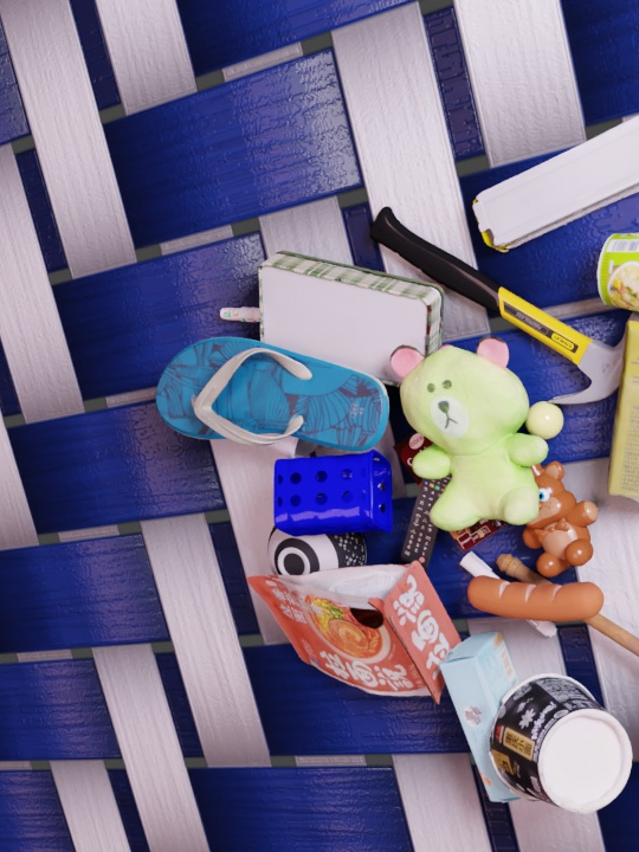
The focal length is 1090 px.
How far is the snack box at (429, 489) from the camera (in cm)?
120.4
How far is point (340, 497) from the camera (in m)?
1.167
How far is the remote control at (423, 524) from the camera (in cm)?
119.2
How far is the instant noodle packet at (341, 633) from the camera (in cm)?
125.1
